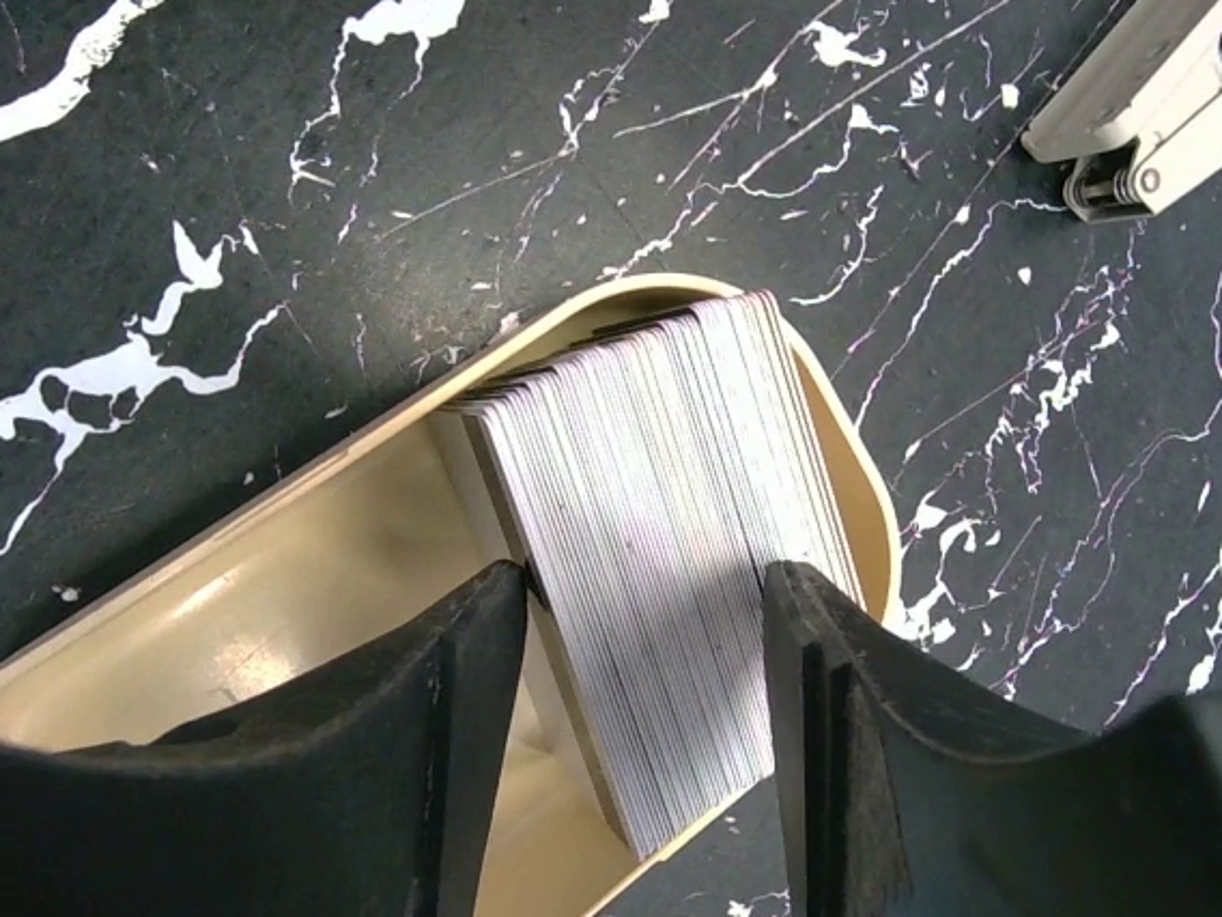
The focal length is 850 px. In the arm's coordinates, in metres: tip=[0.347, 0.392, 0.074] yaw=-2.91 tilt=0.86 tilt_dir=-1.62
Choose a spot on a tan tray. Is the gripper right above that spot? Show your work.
Tan tray: pixel (360, 537)
Spot straight below the gripper: (644, 574)
Error right in the image ~ -0.048 m
Error up in the image ~ 0.002 m
Image right, in the arm's axes = (cos(yaw), sin(yaw)) = (cos(-2.91), sin(-2.91)) = (-0.973, -0.230)
Image up, in the arm's axes = (-sin(yaw), cos(yaw)) = (0.230, -0.973)
Move = error right * image right + error up * image up = -0.048 * (-0.973, -0.230) + 0.002 * (0.230, -0.973) = (0.047, 0.009) m
New position = tip + move = (0.347, 0.392) + (0.047, 0.009) = (0.394, 0.401) m
Length of the move = sqrt(0.047**2 + 0.009**2) = 0.048 m
Lined up (within 0.02 m)? 0.048 >= 0.02, so no
